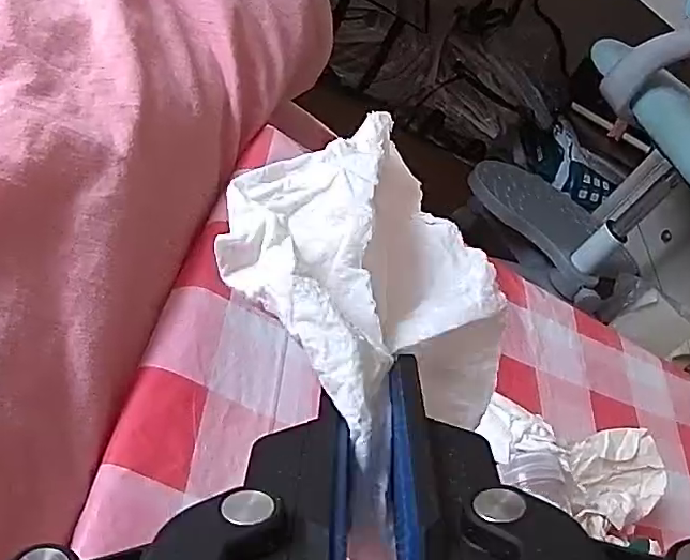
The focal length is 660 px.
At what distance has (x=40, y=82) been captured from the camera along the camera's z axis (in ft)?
0.94

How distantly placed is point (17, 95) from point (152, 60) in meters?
0.10

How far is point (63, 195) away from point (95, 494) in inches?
5.09

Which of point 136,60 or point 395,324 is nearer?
point 395,324

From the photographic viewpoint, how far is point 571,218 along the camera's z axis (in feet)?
4.13

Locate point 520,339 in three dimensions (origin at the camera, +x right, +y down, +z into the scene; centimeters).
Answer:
(12.8, 4.5, 47.1)

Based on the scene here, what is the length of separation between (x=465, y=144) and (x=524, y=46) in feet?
1.03

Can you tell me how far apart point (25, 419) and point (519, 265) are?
3.327ft

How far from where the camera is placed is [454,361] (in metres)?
0.13

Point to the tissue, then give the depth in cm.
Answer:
[364, 255], 12.4 cm

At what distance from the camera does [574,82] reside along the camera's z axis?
5.488 feet

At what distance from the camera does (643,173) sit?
1368mm

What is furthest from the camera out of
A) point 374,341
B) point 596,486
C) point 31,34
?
point 596,486

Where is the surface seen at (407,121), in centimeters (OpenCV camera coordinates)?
(14.7, -36.9, 151.0)

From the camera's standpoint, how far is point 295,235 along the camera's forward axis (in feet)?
0.41

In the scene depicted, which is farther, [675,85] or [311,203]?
[675,85]

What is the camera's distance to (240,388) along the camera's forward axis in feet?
1.05

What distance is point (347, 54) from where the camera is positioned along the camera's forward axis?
1403mm
